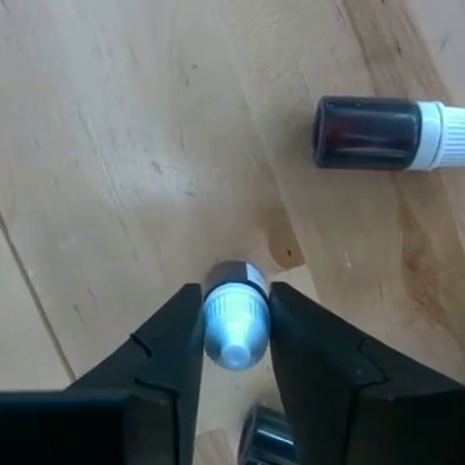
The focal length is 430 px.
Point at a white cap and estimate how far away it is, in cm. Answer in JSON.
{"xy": [460, 136], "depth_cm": 10.4}
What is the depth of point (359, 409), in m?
0.06
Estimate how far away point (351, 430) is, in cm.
6.4
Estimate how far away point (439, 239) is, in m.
0.12
